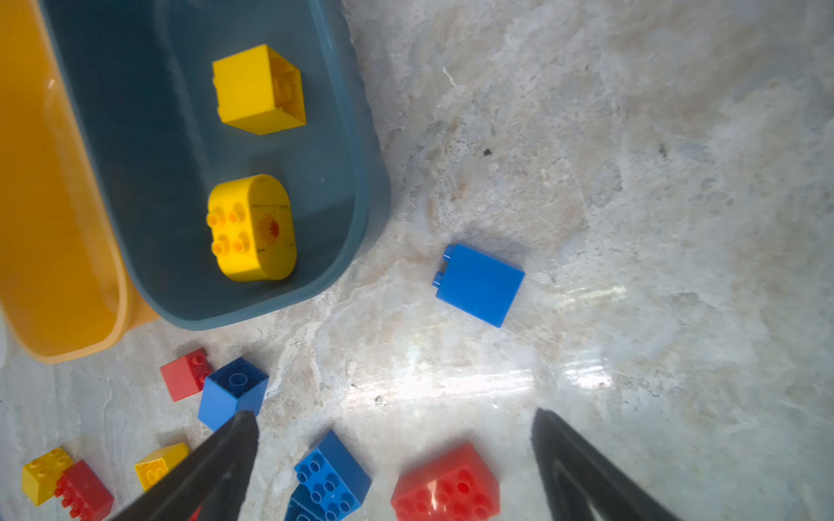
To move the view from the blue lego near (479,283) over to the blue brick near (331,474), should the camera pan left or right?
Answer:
left
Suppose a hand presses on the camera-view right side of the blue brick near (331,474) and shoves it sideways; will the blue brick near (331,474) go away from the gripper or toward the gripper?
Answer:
away from the gripper
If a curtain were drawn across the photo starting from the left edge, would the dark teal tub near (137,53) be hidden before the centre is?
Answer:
yes
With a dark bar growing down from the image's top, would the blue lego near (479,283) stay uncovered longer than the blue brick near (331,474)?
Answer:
no
